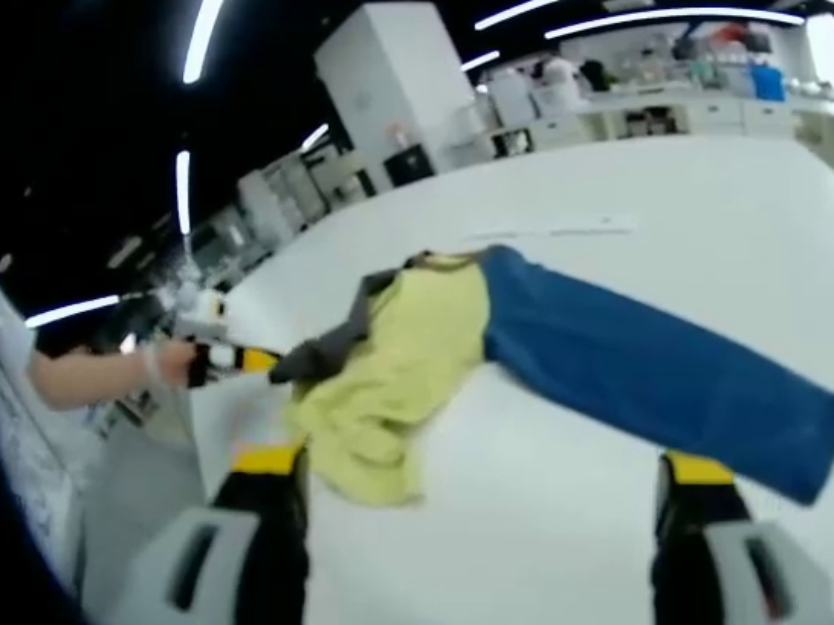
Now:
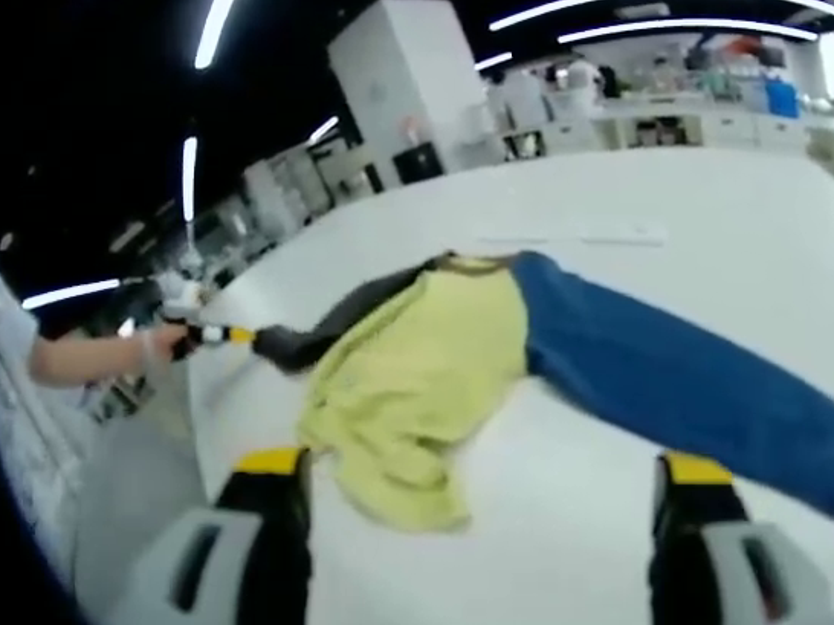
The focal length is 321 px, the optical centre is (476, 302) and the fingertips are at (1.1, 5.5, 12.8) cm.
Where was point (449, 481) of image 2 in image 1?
[406, 460]
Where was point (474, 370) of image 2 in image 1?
[435, 359]
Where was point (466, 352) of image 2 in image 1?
[431, 342]
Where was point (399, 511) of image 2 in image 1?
[362, 487]
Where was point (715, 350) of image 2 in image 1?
[677, 333]
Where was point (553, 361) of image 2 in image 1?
[510, 348]
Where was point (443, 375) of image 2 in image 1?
[408, 365]
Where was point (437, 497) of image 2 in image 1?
[394, 474]
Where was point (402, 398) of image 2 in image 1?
[370, 387]
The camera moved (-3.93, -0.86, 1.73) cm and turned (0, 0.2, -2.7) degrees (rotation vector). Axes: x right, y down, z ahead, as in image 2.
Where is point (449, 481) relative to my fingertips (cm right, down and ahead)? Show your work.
Same point in image 1: (406, 460)
Lens distortion: too large to triangulate
Depth by eye ≈ 19.8 cm
Right of the camera ≈ -1.9 cm
Down from the camera ≈ 12.4 cm
Offset = (right, down, depth) − fingertips = (-1.9, 12.4, 19.8) − (1.1, 5.5, 12.8) = (-3.0, 6.9, 7.0) cm
Between the fingers? no
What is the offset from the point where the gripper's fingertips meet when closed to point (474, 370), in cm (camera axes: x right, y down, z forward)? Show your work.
Same point in image 1: (435, 359)
Lens distortion: small
With the camera's turn undone = (435, 359) rotated by (0, -0.2, 2.7) degrees = (431, 357)
Disparity in x = 431 − 474 = -43 px
Pixels from centre = 431 − 476 = -45 px
Depth = (focal length × move right − pixels from centre × move ahead) / disparity = (321 × (-3.93) − (-45) × 1.73) / (-43) = (-1261.53 − (-77.85)) / (-43) = -1183.68 / (-43) = 27.5 cm
Right of the camera = (x − centre x) × depth / focal length = (474 − 476) × 27.5 / 321 = -0.2 cm
Down from the camera = (y − centre y) × depth / focal length = (370 − 302) × 27.5 / 321 = 5.8 cm
Offset = (right, down, depth) − fingertips = (-0.2, 5.8, 27.5) − (1.1, 5.5, 12.8) = (-1.3, 0.3, 14.7) cm
Between the fingers? no
